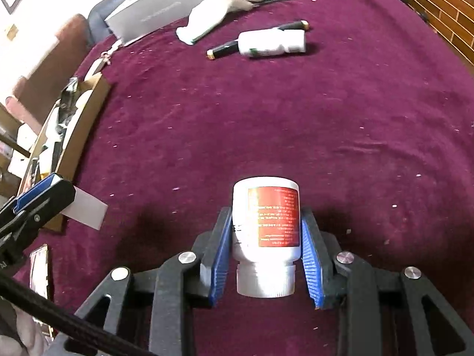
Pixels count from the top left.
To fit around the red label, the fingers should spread 2.3 centimeters.
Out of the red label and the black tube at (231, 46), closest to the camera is the red label.
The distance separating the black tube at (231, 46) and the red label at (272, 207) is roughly 26.1 centimeters.
